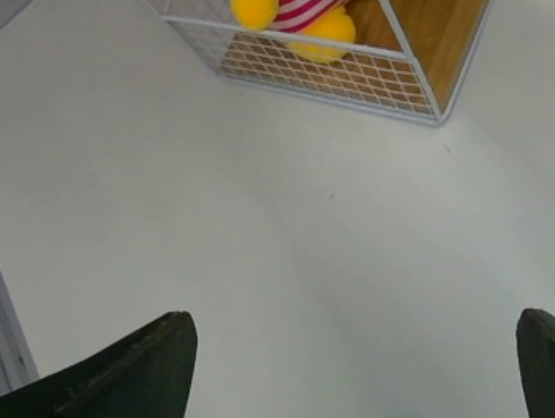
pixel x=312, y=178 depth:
446 mm
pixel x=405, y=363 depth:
369 mm
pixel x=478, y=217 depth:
380 mm
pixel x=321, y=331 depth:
402 mm
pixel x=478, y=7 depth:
418 mm
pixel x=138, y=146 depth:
535 mm
